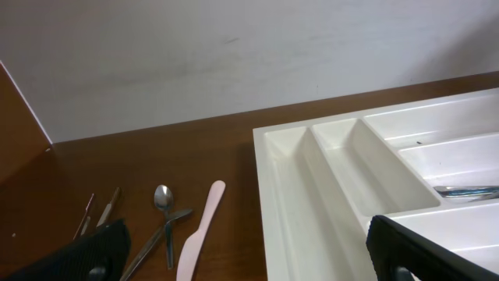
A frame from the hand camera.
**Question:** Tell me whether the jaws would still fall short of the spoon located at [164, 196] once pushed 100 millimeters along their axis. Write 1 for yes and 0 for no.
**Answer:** 1

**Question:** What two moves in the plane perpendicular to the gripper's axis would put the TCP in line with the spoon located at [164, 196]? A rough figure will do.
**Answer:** 12 centimeters left, then 16 centimeters down.

